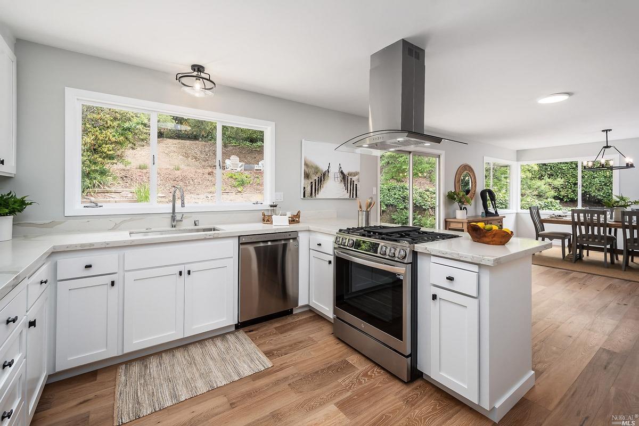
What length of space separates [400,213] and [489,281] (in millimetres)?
3771

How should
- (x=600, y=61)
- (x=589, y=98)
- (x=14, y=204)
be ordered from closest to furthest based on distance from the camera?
1. (x=14, y=204)
2. (x=600, y=61)
3. (x=589, y=98)

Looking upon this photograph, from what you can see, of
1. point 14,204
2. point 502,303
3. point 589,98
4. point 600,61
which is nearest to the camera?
point 502,303

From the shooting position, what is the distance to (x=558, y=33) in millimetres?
2146

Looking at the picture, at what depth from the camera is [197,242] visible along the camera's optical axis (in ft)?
7.87

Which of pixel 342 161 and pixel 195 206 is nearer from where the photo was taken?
pixel 195 206

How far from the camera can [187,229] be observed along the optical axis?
2.84 metres

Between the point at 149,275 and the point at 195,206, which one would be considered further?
the point at 195,206

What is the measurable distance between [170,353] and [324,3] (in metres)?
2.73

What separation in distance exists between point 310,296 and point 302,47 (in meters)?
2.29

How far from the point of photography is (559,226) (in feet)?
23.2

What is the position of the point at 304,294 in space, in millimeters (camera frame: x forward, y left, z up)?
(3027, 150, -839)

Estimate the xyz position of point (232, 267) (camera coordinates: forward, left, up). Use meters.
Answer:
(2.58, 0.76, -0.47)

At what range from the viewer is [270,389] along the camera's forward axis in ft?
6.20

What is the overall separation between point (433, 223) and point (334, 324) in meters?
3.80

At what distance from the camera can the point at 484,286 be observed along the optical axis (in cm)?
155

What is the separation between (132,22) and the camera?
2055 mm

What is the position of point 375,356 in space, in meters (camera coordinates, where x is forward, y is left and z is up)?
(2.14, -0.40, -1.04)

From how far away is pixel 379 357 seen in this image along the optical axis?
2.11 metres

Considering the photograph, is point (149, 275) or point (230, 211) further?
point (230, 211)

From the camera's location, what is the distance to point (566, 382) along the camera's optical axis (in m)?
1.93

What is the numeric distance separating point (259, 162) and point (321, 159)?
843 millimetres

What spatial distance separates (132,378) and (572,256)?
696 cm
